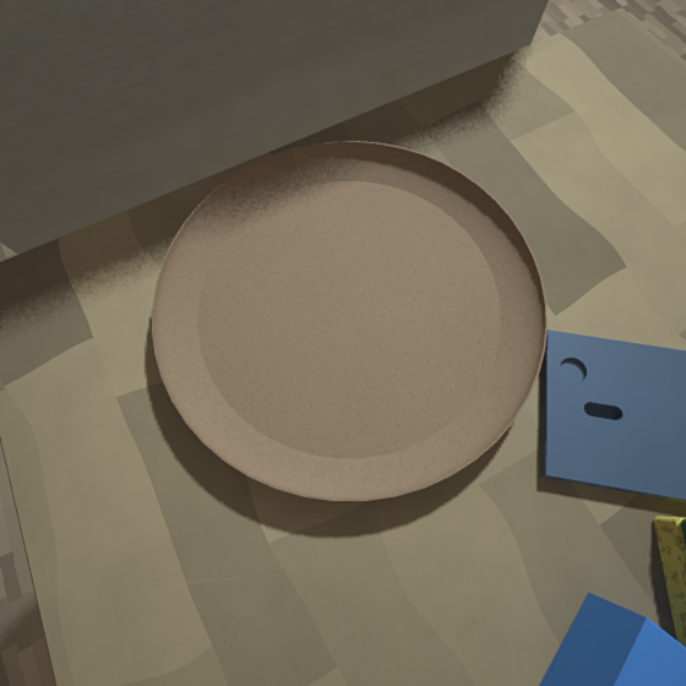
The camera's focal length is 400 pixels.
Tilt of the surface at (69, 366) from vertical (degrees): 90
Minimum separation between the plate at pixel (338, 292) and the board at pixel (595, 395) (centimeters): 0.9
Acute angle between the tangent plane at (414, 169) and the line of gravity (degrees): 56
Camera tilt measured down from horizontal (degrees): 70
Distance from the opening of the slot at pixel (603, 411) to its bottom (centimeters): 0.7
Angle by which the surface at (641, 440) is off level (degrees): 0
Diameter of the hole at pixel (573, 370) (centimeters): 1.6
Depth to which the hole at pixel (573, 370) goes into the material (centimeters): 0.3
